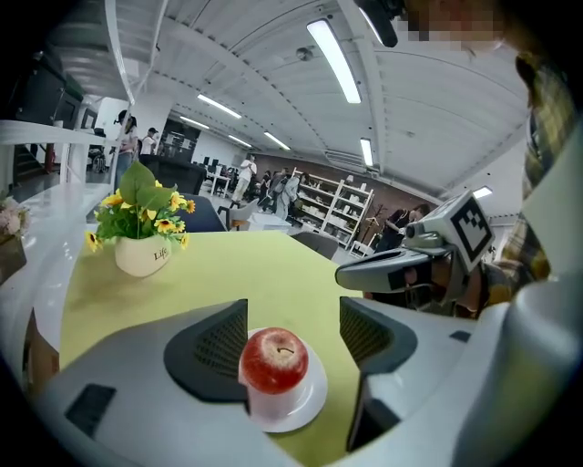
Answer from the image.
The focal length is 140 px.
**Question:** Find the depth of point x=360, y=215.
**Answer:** 3.89 m.

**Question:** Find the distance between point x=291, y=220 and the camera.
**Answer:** 4.95 m.

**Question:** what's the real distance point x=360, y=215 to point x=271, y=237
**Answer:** 3.90 m.

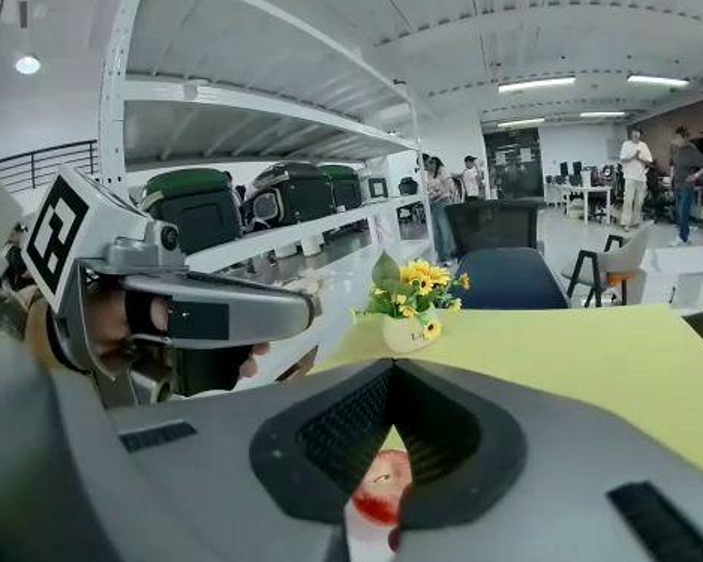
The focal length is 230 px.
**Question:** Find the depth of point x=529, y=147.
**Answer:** 3.77 m.

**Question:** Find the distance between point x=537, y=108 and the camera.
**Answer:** 3.27 m.

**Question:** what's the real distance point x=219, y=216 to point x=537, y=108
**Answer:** 6.60 m.

